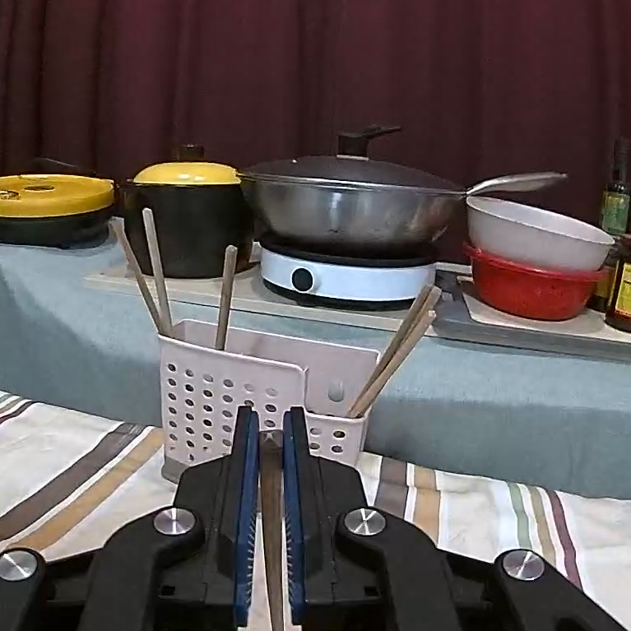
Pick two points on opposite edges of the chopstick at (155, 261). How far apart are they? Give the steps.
Physical size ≈ 11.6 cm
Opposite edges: (147, 208), (168, 337)
Apparent size = √((168 − 147)² + (337 − 208)²) = 131 px
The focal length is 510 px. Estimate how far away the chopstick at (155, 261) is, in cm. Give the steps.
Distance = focal length × physical size ÷ apparent size = 510 × 11.6 ÷ 131 = 45.2 cm
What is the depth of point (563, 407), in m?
0.481
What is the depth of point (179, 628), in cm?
6.8
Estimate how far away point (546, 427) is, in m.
0.489
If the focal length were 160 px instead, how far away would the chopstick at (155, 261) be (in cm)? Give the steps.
Distance = focal length × physical size ÷ apparent size = 160 × 11.6 ÷ 131 = 14.2 cm
